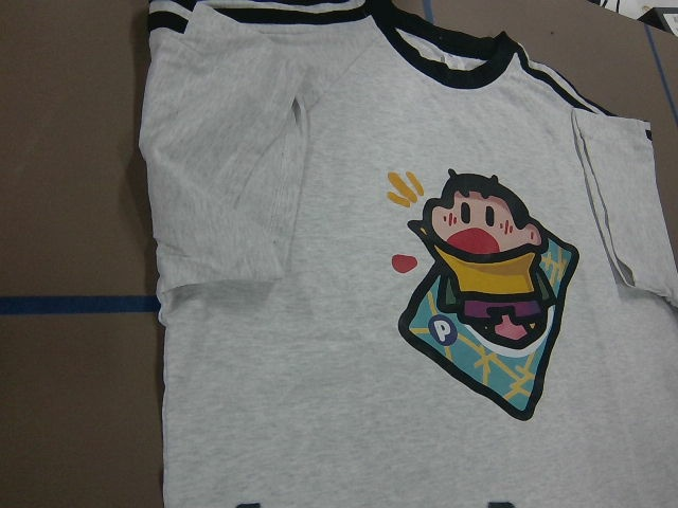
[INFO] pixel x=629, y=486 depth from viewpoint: 41.1cm.
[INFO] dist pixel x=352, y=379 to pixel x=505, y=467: 14.1cm.
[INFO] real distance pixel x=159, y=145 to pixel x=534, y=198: 34.3cm.
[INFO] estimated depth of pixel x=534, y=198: 47.5cm.
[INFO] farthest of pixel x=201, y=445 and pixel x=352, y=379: Pixel x=352, y=379.
